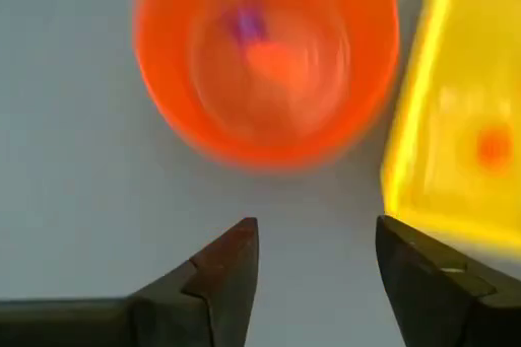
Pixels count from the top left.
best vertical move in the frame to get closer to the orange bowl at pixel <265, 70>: up
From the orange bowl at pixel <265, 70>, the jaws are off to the right as seen in the photo.
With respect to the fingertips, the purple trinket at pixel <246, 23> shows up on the left side of the frame.
